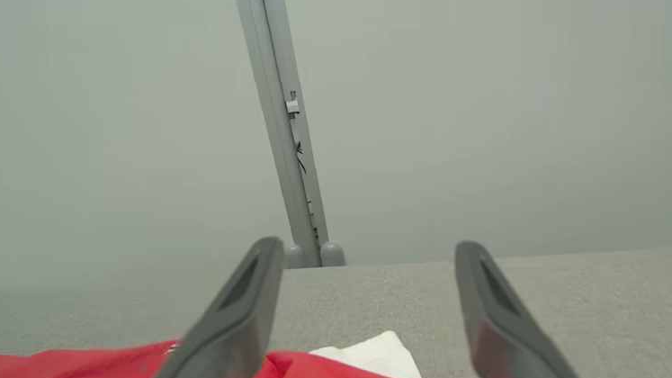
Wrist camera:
camera to the spot at (39,108) distance pls
No need to be exact. -> Around 32 inches
How far do you reckon the spot at (40,301) is from the spot at (499,359)? No need to be exact. -> Around 22 inches
Which is nearer to the camera, would you say: the spot at (40,301) or the spot at (126,40)? -> The spot at (40,301)
I want to know how far the spot at (126,40) is from the spot at (314,83). No need to be exact. -> Around 12 inches
